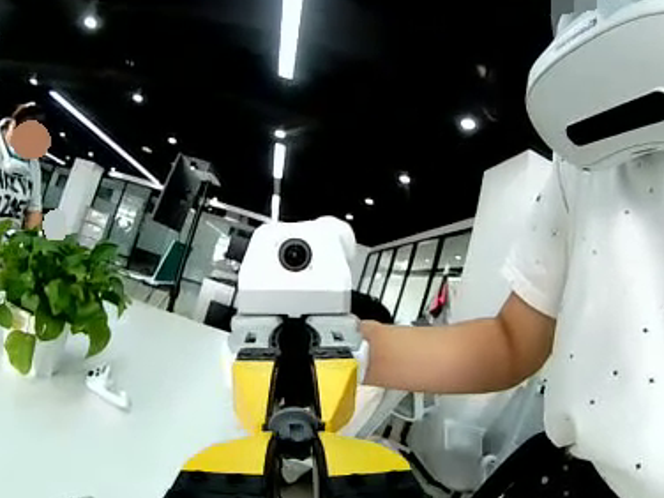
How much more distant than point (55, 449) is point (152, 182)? 498.8cm
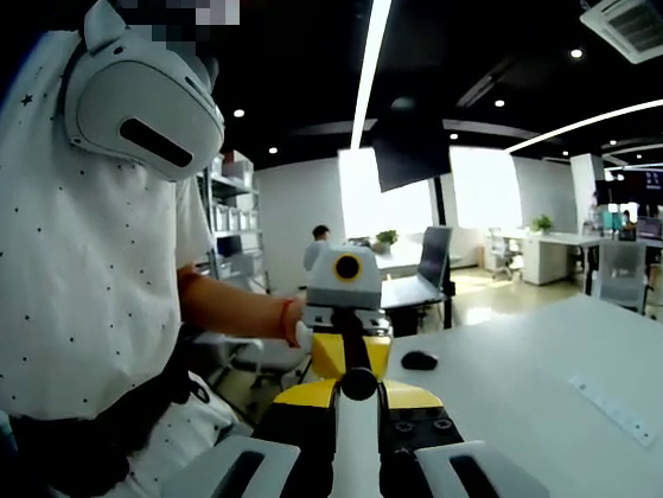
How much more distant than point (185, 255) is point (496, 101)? 200.3cm
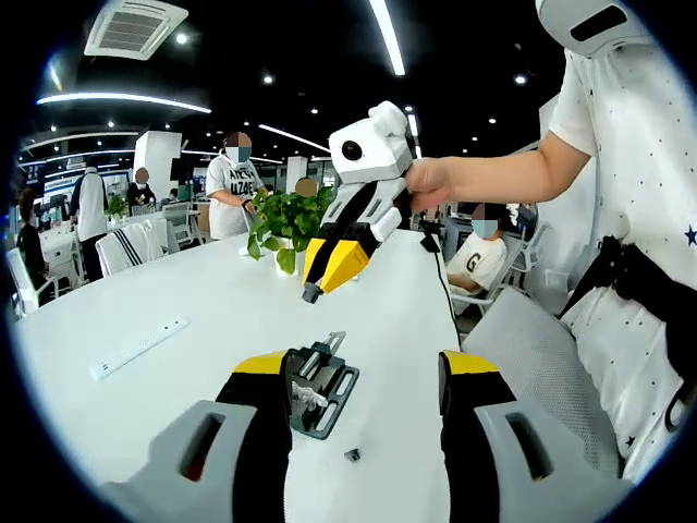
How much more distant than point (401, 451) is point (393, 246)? 106.5cm
